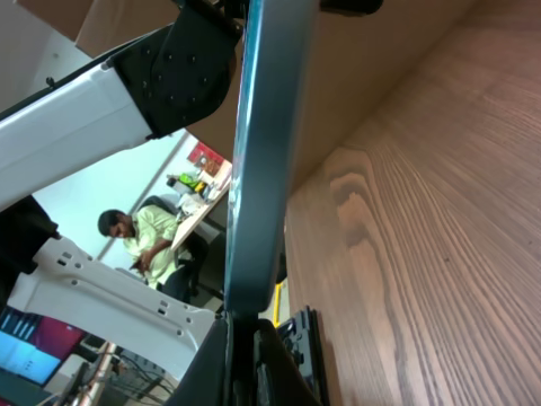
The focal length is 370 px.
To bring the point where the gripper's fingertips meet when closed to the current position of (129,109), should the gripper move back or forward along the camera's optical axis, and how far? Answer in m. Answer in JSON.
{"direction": "forward", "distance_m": 0.136}

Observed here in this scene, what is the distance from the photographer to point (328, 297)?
1.820ft

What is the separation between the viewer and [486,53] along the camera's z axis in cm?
57.9

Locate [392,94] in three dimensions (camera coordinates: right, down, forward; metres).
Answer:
(0.248, -0.222, 0.760)

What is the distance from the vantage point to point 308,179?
872 mm

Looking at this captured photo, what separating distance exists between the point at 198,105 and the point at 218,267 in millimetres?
2221

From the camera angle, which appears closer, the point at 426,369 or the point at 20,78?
the point at 426,369

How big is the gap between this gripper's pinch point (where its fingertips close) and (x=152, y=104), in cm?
17.9

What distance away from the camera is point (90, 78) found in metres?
0.222

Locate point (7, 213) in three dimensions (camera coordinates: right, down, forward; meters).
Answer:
(-0.237, 0.010, 0.312)

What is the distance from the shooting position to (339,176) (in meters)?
0.751

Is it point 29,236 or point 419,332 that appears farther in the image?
point 419,332

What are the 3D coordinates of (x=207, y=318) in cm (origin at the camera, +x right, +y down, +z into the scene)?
(-6.7, 12.3, 38.6)

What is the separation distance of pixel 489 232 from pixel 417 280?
92 mm

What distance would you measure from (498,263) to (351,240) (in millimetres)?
242

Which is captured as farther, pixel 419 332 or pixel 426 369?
pixel 419 332

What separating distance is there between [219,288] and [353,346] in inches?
77.72

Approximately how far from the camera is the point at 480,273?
0.376 metres

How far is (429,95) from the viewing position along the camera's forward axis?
0.647 metres

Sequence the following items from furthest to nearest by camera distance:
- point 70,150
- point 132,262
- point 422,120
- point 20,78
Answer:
point 132,262, point 20,78, point 422,120, point 70,150

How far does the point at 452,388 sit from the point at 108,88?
372 millimetres

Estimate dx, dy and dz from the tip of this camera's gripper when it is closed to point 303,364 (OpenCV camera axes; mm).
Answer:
(49, 172, 375)

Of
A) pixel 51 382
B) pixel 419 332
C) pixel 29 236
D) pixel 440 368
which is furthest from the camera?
pixel 51 382

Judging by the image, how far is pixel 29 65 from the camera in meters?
2.061

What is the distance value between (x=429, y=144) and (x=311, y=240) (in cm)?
26.1

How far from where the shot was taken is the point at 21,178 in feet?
0.846

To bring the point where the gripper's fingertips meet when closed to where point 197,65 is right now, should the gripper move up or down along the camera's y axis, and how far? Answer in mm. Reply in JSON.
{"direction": "up", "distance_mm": 117}
